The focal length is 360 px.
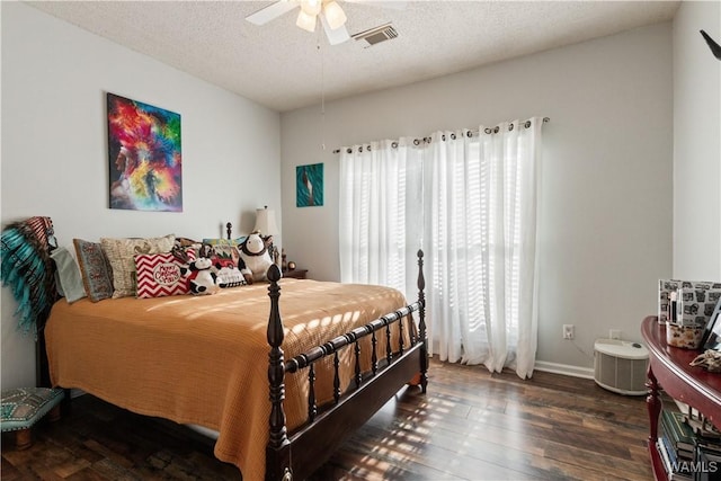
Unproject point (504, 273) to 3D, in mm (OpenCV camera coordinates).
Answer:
(1247, 284, 3084)

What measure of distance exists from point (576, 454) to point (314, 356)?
4.96ft

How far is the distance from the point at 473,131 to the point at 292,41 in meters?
1.73

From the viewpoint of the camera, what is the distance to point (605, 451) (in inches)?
74.9

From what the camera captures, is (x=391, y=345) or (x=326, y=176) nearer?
(x=391, y=345)

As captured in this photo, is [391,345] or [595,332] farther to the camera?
[595,332]

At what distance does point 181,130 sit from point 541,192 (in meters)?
3.30

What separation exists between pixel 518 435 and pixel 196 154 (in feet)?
11.5

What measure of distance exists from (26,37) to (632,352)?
4722 millimetres

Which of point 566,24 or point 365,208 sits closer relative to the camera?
point 566,24

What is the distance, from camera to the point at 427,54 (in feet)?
9.96

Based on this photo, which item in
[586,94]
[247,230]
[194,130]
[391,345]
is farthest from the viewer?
[247,230]

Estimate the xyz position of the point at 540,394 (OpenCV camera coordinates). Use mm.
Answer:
(1319, 1133, 2607)

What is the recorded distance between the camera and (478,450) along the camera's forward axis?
1.94 m

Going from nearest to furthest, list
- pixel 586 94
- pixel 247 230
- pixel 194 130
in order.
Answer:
pixel 586 94 < pixel 194 130 < pixel 247 230

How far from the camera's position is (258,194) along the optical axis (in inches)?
165

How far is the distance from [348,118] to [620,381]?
344 centimetres

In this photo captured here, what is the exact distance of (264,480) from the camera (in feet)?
4.46

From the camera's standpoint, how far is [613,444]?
1.96 meters

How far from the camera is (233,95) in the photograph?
389cm

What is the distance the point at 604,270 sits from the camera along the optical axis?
2838 mm

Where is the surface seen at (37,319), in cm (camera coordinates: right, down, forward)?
(-214, 52, 236)

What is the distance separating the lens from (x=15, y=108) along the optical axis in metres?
2.32
